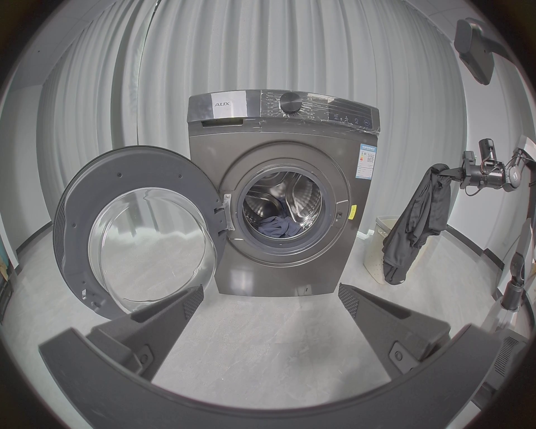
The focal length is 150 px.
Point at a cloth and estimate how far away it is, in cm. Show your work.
Position in the image: (276, 227)
Edge pixels: (258, 227), (301, 227)
Apparent span = 301 - 258 = 43 px
Physical span ≈ 19.6 cm
Distance from the camera = focal length × physical span / apparent span = 150 × 19.6 / 43 = 68.4 cm
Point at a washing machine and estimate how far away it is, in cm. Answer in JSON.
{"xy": [261, 212], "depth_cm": 80.1}
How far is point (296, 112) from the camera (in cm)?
33.3
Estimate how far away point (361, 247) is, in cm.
104.2
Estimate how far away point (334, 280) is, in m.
0.619
